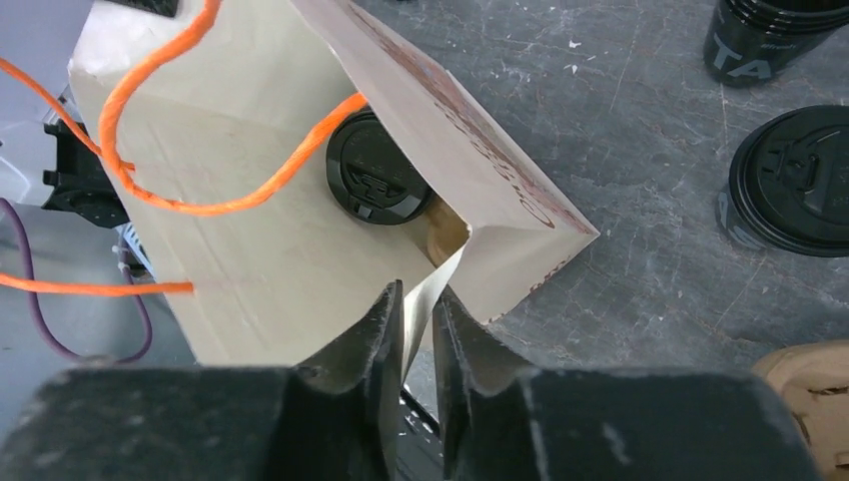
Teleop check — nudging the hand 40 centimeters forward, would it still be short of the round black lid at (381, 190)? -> no
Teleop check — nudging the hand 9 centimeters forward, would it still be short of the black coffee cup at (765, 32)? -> yes
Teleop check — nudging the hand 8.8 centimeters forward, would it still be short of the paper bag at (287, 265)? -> no
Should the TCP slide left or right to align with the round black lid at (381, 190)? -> left
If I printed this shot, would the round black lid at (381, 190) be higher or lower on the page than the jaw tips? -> higher
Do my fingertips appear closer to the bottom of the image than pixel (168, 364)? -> no
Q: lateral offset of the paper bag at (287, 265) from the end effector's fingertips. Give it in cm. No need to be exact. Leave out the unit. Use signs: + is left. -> 7
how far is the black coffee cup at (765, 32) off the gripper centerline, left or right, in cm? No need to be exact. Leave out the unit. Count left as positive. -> -22
